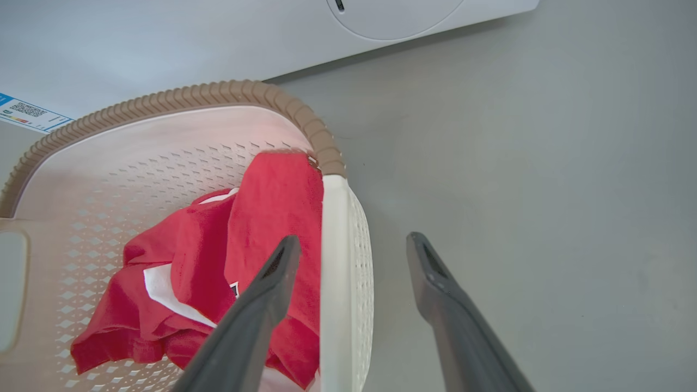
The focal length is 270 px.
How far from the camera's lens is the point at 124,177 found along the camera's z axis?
0.749 feet

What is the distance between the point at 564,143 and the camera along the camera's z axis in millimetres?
234

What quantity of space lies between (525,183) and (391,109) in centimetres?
15.3

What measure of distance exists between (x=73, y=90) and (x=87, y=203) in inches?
5.49

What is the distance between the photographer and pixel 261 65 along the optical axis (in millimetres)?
270

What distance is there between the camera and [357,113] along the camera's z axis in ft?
1.002

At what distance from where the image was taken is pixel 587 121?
0.231m

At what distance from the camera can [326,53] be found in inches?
10.37

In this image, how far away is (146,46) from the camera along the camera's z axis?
23.0cm

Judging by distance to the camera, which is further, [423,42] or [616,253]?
[423,42]

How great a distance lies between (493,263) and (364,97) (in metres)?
0.222

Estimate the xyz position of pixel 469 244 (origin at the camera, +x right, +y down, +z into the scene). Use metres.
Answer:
(0.112, 0.026, 0.246)

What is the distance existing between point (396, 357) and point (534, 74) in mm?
301

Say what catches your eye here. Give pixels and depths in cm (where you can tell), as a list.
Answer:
- handle (331, 156)
- small label (27, 111)
- white washer (391, 16): 22.7 cm

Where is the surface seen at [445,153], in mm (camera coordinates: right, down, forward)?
(98, -63, 268)

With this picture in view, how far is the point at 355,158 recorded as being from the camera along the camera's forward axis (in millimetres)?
297

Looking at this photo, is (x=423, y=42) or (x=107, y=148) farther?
(x=423, y=42)
